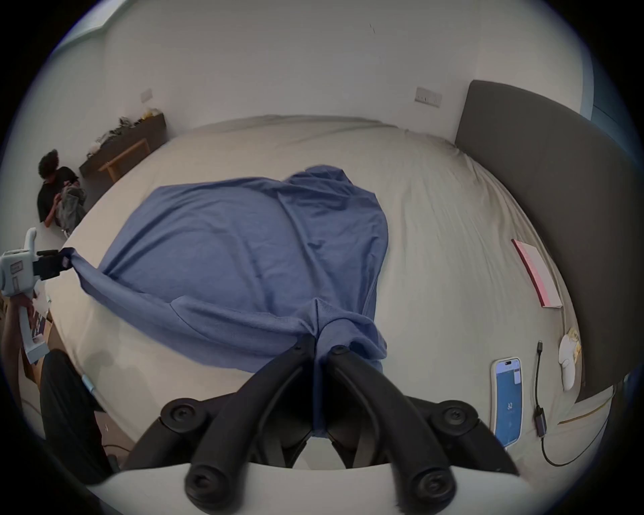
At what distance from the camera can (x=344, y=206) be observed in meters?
0.359

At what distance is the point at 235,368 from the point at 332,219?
28.4 centimetres

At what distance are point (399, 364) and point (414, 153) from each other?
75.3 centimetres

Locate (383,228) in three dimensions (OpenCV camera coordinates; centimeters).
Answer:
(11.0, -5.3, 32.8)

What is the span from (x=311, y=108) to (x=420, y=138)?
69.2 cm

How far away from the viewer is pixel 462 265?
0.968ft

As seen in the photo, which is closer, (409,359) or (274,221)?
(409,359)

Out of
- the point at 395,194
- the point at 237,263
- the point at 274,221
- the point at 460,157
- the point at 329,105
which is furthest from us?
the point at 329,105

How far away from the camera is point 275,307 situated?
240mm

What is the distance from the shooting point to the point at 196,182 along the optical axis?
45.6 centimetres

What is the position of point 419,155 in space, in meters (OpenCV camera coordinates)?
(0.388, -0.409, 0.626)

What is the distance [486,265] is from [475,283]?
0.228 ft

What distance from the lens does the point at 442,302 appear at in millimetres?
250

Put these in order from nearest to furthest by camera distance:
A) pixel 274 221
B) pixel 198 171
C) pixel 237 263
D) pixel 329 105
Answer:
pixel 237 263 → pixel 274 221 → pixel 198 171 → pixel 329 105

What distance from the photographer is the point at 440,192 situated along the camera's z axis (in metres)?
0.447

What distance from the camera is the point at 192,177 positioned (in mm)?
476

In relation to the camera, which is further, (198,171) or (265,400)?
(198,171)

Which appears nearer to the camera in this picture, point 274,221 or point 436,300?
point 436,300

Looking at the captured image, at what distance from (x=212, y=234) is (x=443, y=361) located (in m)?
0.432

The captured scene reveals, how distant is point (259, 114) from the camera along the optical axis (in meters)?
1.015

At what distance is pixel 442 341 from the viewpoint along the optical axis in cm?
21.4

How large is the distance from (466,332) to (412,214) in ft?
0.855

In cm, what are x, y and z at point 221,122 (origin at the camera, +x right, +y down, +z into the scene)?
(-73.3, -98.4, 102.4)
